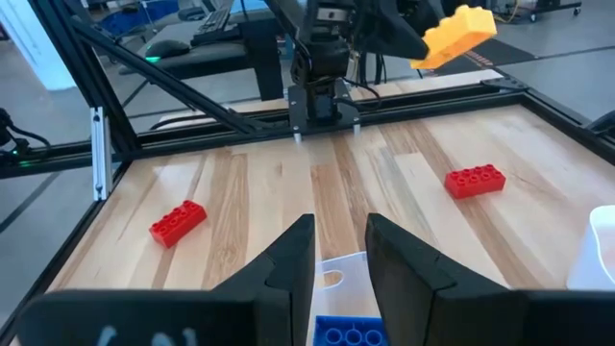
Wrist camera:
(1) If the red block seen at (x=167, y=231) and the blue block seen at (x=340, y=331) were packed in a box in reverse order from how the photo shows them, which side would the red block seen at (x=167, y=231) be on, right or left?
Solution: right
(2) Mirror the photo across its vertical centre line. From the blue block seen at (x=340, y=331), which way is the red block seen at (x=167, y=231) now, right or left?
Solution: right
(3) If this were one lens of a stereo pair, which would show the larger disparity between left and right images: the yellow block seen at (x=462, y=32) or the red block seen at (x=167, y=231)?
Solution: the yellow block
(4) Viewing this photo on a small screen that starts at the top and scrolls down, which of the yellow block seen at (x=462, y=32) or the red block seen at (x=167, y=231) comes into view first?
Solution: the yellow block
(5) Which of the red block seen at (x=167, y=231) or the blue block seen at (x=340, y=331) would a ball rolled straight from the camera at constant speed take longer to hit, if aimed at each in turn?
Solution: the red block
